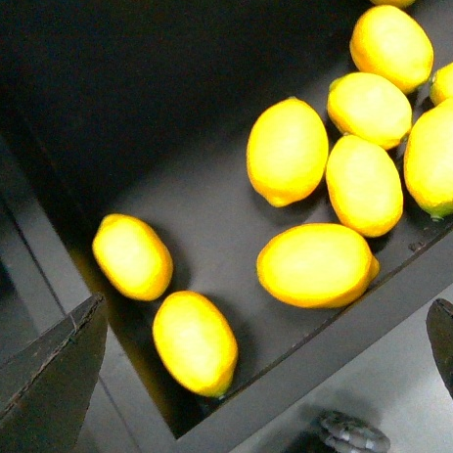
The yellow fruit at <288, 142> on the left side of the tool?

no

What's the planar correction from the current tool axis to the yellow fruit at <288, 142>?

right by 3.1cm, down by 2.6cm

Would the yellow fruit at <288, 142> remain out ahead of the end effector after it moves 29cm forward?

no

